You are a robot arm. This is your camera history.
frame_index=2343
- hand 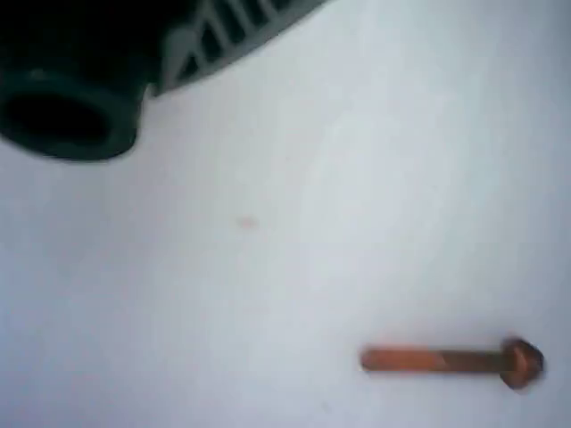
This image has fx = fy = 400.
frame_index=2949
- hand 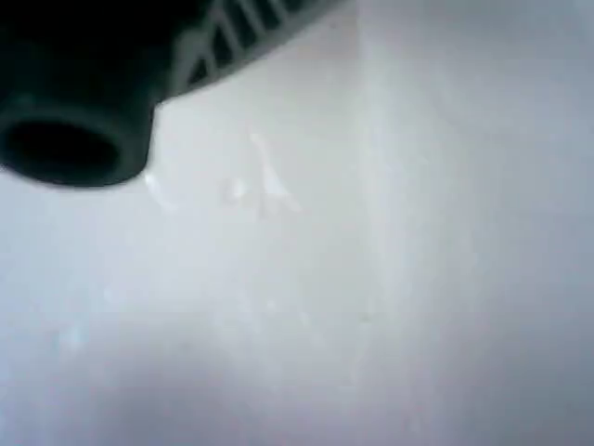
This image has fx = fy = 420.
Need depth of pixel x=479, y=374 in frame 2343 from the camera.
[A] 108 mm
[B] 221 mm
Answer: [B] 221 mm
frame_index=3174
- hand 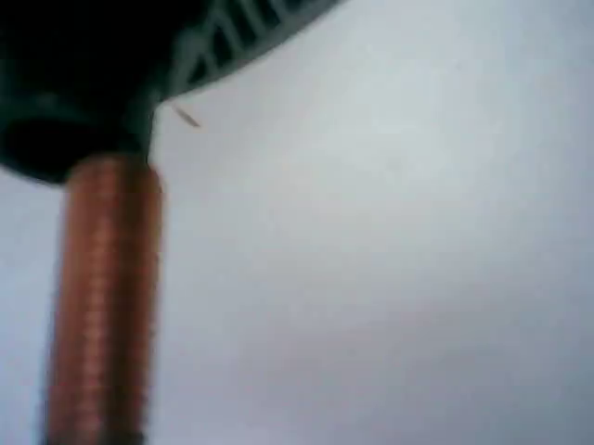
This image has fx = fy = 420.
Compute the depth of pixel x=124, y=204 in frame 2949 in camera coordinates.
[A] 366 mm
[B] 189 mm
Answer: [B] 189 mm
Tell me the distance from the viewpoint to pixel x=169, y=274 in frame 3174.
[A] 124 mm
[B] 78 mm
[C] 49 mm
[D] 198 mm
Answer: [D] 198 mm
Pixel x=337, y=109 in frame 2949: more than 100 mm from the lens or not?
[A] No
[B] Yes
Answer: [B] Yes
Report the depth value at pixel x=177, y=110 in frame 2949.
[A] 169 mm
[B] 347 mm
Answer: [A] 169 mm
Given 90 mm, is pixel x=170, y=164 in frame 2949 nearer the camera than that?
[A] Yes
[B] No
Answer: [B] No
